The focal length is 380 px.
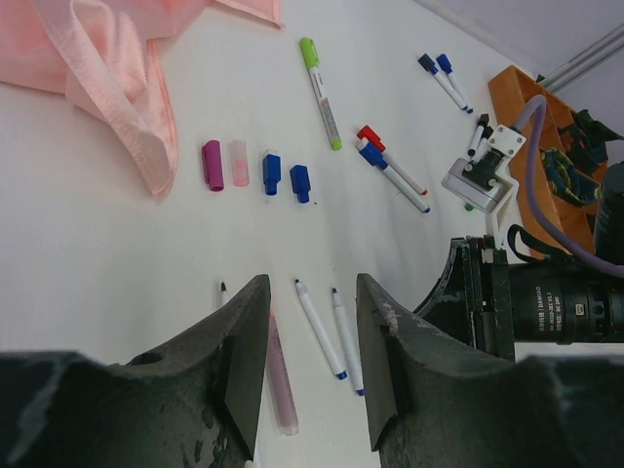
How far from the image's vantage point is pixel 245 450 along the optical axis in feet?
0.311

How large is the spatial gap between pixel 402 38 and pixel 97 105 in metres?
0.481

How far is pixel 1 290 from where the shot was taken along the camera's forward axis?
0.675ft

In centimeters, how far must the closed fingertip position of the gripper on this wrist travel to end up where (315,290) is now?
16.9

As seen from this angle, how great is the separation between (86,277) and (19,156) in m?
0.087

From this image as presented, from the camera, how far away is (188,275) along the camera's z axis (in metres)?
0.264

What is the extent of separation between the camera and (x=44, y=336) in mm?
208

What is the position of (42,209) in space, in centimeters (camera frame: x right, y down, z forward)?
(-16.9, -1.5, 23.1)

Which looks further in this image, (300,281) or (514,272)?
(300,281)

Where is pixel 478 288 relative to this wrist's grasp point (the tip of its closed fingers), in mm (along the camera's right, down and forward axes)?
(109, 17, 103)

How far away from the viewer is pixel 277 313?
0.949 feet

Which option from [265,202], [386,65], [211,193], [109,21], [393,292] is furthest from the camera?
[386,65]

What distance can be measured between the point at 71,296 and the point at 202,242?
8.8 centimetres

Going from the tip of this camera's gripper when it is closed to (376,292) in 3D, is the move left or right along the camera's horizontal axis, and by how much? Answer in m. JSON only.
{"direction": "right", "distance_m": 0.021}

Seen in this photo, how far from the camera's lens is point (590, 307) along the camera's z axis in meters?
0.238

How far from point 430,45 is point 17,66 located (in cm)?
55.8

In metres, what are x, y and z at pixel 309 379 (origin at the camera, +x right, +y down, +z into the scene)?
(-0.006, 0.109, 0.283)

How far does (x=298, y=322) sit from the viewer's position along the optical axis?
0.297m

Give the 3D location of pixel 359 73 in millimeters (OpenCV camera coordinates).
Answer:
(51, -197, 469)

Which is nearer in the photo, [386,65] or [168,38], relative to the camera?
[168,38]

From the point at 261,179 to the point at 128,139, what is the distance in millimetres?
121

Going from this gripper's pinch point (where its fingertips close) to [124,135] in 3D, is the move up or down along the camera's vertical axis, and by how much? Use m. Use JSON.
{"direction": "up", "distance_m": 0.078}

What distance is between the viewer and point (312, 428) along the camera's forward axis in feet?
0.889

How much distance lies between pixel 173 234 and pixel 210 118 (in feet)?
0.371

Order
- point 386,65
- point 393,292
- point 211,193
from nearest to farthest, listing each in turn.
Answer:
point 211,193 → point 393,292 → point 386,65

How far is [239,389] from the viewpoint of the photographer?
0.288 ft

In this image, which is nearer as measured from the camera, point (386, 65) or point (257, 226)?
point (257, 226)
